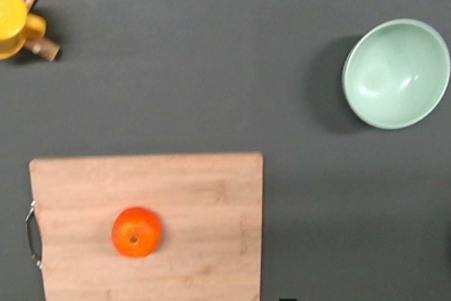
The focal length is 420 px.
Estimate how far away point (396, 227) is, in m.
0.638
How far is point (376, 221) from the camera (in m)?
0.635
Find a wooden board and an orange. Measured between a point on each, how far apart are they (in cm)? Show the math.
Wooden board: pixel (204, 264), depth ≈ 63.5 cm
Orange: pixel (137, 229), depth ≈ 56.7 cm
Difference in the image plane ≈ 11.3 cm
Depth difference = 63.5 - 56.7 = 6.8 cm
Straight-line distance = √(difference in the image plane² + depth difference²) = √(11.3² + 6.8²) = 13.2 cm
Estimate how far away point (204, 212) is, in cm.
61.4
